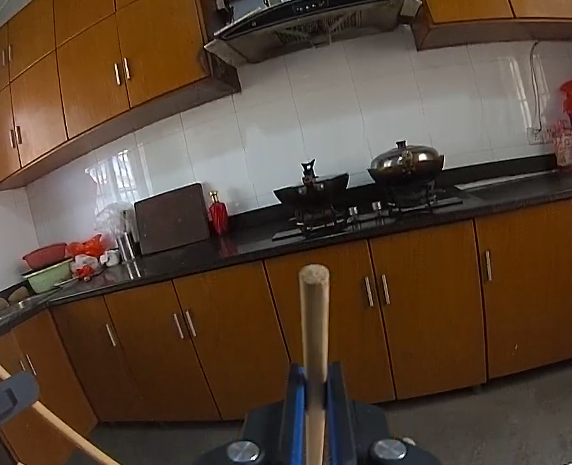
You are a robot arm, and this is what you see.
From the camera, how far is the spot at column 144, row 264, in m? Return JSON.
Answer:
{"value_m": 1.72}
From the camera, how far is the spot at column 264, row 170, in m? Return JSON.
Answer:
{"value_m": 1.86}
From the camera, how far is the spot at column 536, row 7, in m? Return JSON.
Answer:
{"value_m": 1.17}
From the camera, how far is the spot at column 97, row 222, in m? Return JSON.
Answer:
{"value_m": 2.01}
From the camera, how far is the spot at column 390, row 234, in m? Return JSON.
Answer:
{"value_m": 1.26}
From the camera, how far is the spot at column 539, row 178, in m? Return JSON.
Answer:
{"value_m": 1.43}
What depth would a depth sensor at the camera report for the spot at column 504, row 73, in m? Return JSON.
Answer:
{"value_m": 1.56}
how far between the spot at column 264, row 170 and the spot at column 97, row 222
(in m) Return JSON.
Answer:
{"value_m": 0.99}
